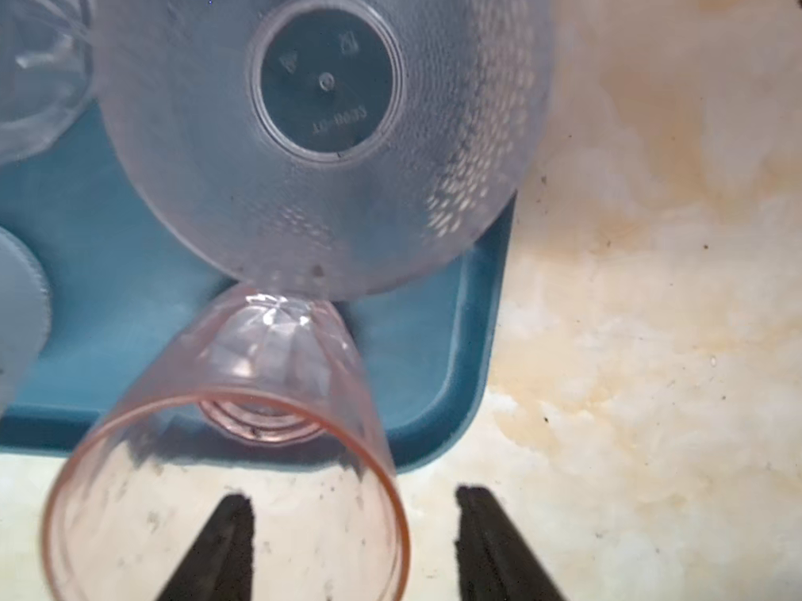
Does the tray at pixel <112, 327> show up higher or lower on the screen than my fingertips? The tray at pixel <112, 327> is higher in the 2D image.
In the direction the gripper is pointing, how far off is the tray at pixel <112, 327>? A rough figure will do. That'd be 9 centimetres.
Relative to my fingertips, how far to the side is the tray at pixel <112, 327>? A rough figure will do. Best guess: 8 centimetres to the left.
